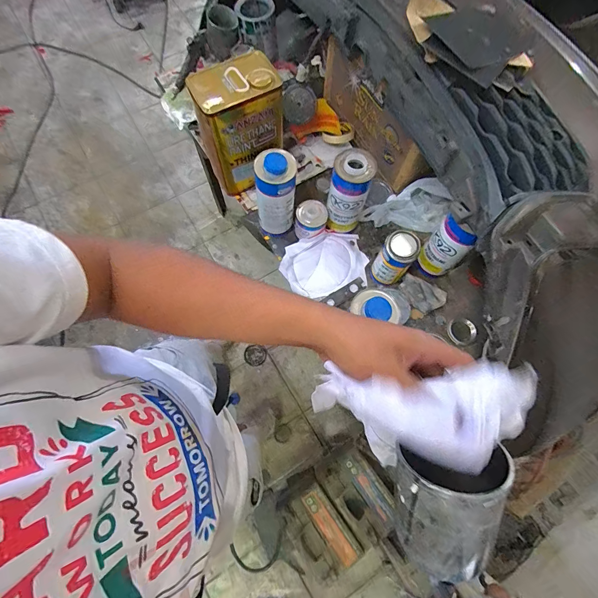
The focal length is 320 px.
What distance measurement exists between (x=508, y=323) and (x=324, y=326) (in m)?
0.477

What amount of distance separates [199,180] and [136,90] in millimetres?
703

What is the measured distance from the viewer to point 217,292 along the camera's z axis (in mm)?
291

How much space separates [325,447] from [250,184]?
1.069 meters

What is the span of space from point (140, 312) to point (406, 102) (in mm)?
617

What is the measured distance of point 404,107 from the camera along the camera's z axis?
2.064ft

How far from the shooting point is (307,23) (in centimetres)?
105.8

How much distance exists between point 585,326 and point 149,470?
80.1 cm

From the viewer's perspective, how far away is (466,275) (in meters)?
0.786

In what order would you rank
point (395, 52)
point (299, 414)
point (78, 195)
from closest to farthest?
1. point (395, 52)
2. point (299, 414)
3. point (78, 195)

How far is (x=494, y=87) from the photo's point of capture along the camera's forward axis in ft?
1.885

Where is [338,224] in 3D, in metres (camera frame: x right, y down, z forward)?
(0.094, -0.178, 0.767)

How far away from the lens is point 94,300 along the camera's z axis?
0.293 meters

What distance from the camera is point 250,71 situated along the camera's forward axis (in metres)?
0.656

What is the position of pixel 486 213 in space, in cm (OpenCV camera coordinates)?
(33.1, -15.1, 57.0)

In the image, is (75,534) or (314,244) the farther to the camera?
(314,244)

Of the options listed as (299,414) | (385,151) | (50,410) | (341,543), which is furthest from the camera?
(299,414)

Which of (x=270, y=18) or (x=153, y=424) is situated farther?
(x=270, y=18)

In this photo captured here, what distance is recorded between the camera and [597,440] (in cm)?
121.3

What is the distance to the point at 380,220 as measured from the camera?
818 mm

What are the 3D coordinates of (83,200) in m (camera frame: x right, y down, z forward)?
(-1.177, -0.539, 1.762)

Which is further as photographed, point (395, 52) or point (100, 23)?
point (100, 23)

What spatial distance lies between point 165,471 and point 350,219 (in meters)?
0.625
